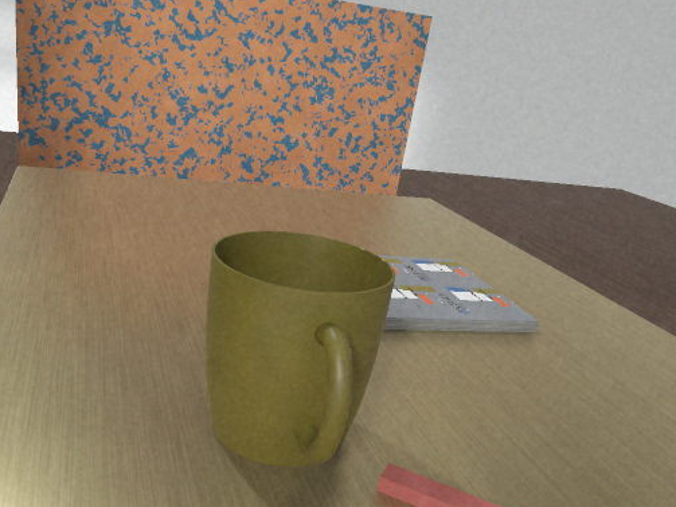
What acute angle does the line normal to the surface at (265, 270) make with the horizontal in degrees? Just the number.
1
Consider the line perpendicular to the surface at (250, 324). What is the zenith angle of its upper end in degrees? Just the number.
89
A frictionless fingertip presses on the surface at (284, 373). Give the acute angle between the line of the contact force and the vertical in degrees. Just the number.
87
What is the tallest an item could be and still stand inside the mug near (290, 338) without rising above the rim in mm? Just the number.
85
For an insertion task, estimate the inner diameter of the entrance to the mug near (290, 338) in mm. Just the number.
83
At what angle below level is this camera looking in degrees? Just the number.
17
